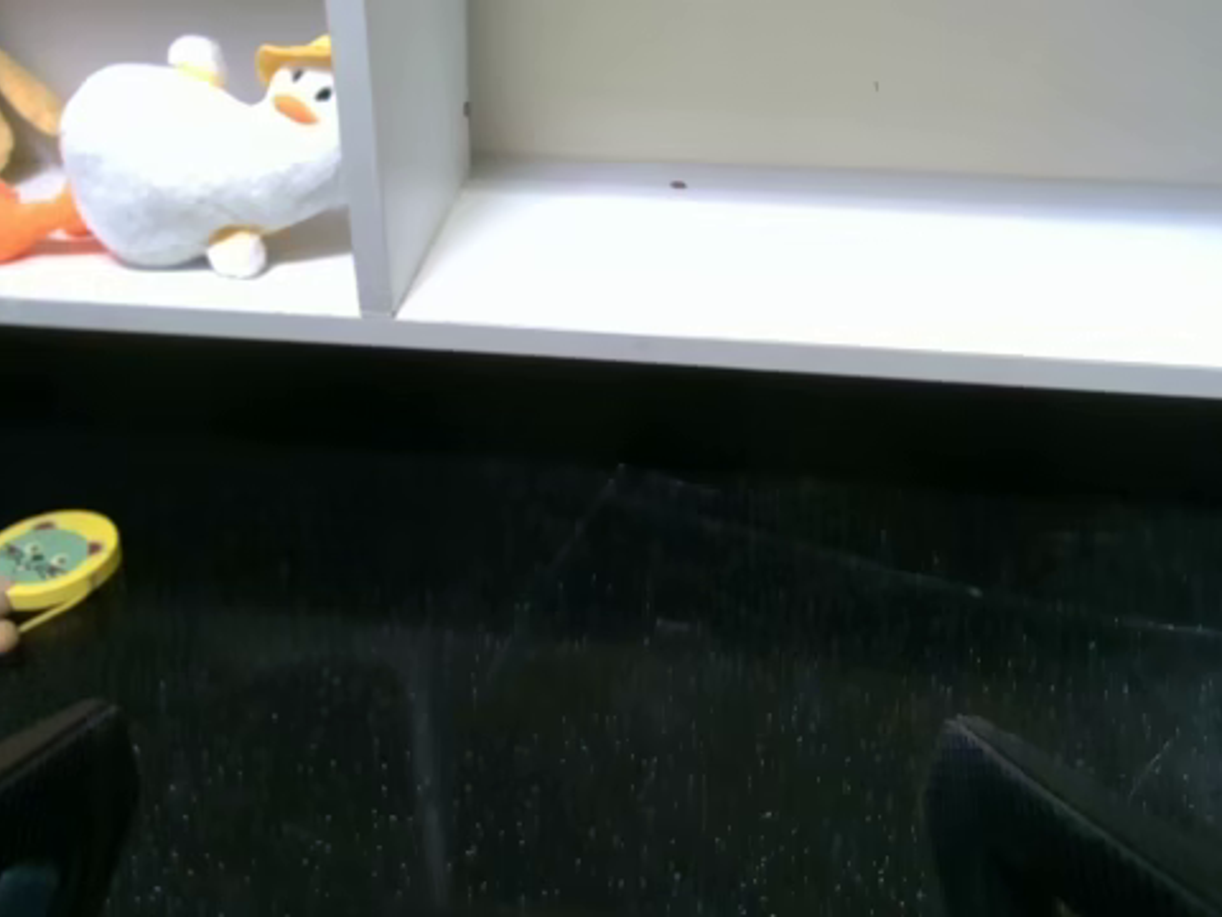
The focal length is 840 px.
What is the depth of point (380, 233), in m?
0.301
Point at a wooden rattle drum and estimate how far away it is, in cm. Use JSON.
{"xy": [52, 559], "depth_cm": 31.7}
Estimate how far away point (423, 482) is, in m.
0.375
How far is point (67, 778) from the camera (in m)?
0.083
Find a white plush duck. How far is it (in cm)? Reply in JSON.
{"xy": [204, 169], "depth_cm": 30.7}
